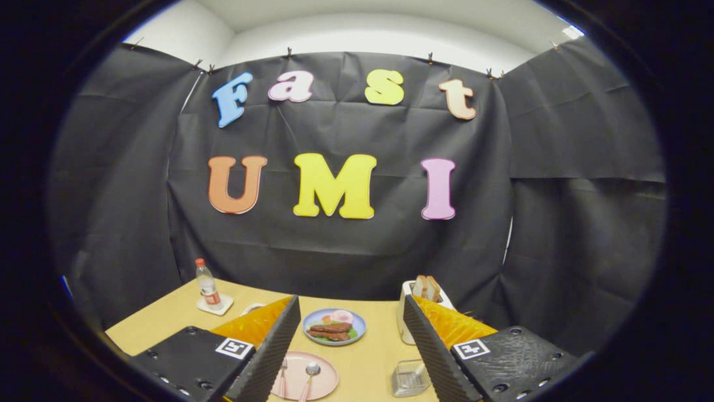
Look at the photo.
Prompt: I'd like to know the distance between pixel (489, 109) and the blue plate at pixel (359, 325). Give it in cm.
Response: roughly 124.8 cm

Prompt: Along the viewing direction, how far away is the blue plate at pixel (359, 325)? Give it in cm.
Response: roughly 56.0 cm

Prompt: Tell me if pixel (477, 243) is beyond 200 cm from the camera.
Response: no

Prompt: How far away does pixel (372, 214) sit from the point where this was shot? Give it in cm.
Response: roughly 87.6 cm

Prompt: how far away is pixel (372, 214) from pixel (483, 173)
Give it in cm.
Response: roughly 57.3 cm

Prompt: Give me the range from the camera to pixel (483, 173). Give it in cm.
Response: roughly 84.6 cm

Prompt: How far does the camera sit from pixel (261, 338)? Give it in cm.
Response: roughly 7.4 cm

